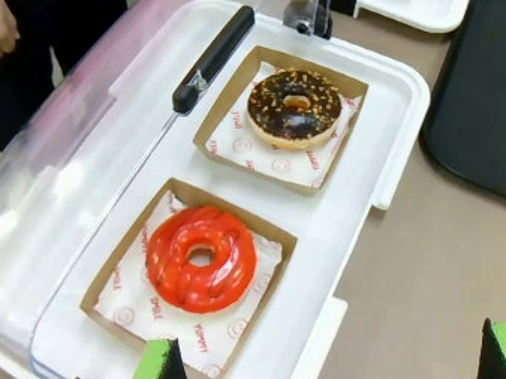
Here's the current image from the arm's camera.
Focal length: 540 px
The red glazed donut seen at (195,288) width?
Around 8.8 cm across.
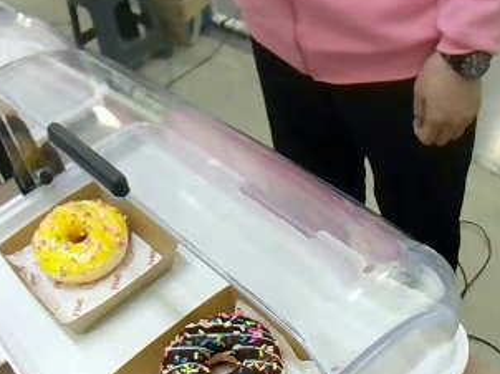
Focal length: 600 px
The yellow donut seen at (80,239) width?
Around 9.1 cm across.
